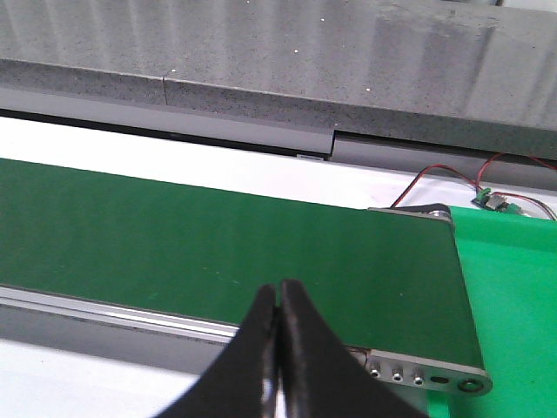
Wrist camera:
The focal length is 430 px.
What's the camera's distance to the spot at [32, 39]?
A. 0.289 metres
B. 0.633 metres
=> B.
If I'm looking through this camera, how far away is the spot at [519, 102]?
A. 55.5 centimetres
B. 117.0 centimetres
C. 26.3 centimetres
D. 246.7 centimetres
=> A.
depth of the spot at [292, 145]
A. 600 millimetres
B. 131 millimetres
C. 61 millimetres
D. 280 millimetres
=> A.
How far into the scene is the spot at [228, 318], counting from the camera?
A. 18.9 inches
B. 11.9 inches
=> B.
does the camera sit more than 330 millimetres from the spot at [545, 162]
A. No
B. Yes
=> B.
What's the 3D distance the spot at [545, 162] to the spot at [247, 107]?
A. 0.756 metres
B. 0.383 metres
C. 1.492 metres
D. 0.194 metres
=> B.
